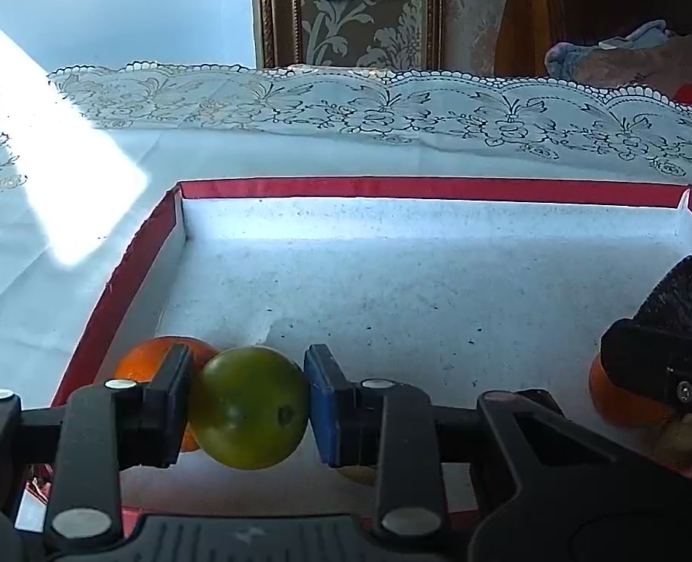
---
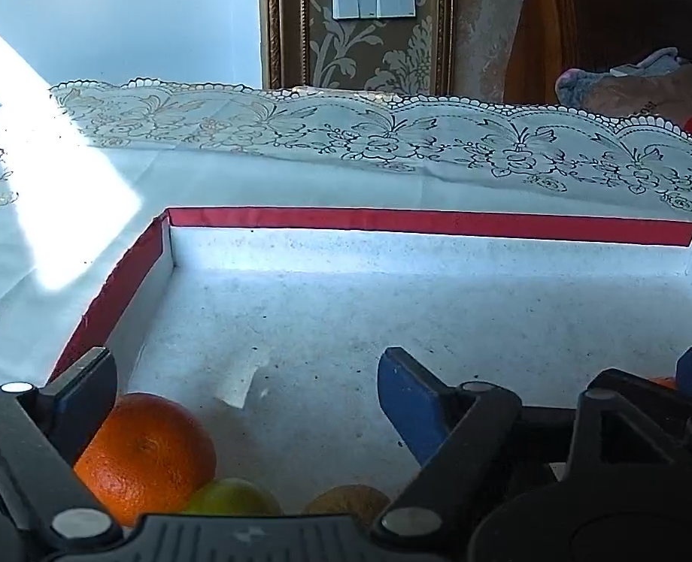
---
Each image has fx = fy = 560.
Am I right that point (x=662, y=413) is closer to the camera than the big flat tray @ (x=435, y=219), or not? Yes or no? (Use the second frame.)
Yes

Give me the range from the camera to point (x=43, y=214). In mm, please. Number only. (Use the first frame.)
320

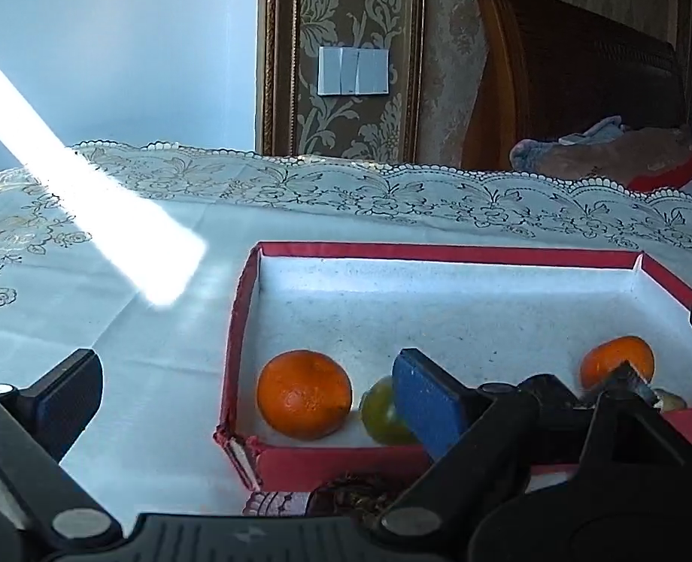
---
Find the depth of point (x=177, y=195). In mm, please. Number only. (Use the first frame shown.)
277

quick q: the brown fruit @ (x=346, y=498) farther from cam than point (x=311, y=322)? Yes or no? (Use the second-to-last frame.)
No

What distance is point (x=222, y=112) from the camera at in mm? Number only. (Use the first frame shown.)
482

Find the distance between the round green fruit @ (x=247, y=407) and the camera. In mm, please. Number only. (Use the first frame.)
131

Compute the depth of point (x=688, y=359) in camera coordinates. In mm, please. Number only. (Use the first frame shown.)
114

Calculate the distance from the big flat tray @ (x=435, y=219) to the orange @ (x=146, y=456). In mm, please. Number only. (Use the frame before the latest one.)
187

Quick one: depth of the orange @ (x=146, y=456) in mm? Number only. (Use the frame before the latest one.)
150

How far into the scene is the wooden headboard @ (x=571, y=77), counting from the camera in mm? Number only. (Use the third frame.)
1462

